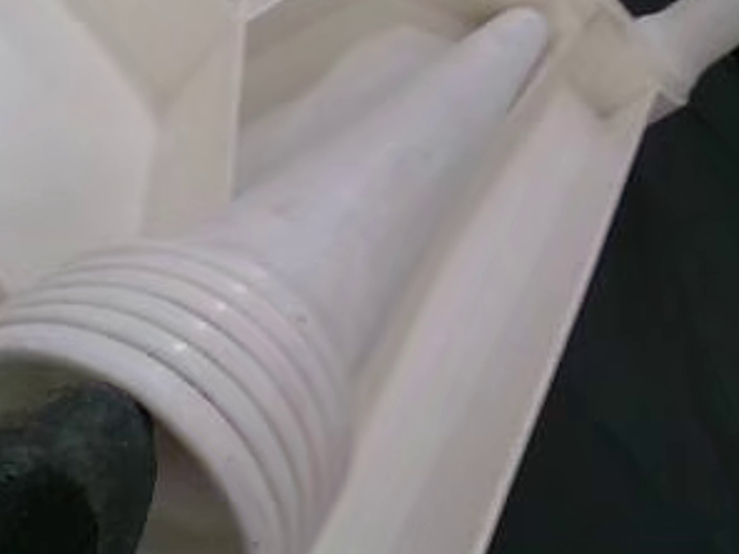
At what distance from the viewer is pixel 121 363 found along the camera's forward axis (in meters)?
0.10

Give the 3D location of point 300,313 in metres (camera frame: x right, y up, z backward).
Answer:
(-0.008, -0.004, -0.118)

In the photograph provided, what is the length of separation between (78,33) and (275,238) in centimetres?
10.2

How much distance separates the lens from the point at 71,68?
203 mm

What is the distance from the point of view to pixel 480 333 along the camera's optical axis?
25.0 cm

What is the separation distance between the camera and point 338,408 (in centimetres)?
11.7

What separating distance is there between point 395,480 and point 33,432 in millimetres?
131

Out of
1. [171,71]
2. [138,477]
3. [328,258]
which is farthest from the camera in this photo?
[171,71]

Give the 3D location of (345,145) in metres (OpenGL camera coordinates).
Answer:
(-0.004, 0.022, -0.171)

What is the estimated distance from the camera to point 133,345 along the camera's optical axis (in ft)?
0.32

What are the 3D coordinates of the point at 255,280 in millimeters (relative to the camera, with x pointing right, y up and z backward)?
(-13, -1, -116)

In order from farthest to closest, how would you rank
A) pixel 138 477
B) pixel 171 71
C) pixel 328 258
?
1. pixel 171 71
2. pixel 328 258
3. pixel 138 477

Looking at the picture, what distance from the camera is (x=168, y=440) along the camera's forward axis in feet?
0.31

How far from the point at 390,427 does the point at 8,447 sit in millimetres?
142

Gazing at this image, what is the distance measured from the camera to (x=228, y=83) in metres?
0.19

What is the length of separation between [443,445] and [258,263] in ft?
0.35

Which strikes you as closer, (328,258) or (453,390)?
(328,258)

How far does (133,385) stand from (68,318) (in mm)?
10

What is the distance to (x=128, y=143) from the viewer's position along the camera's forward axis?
0.650 feet

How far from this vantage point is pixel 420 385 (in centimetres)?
22.9

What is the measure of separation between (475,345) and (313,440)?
14.0cm
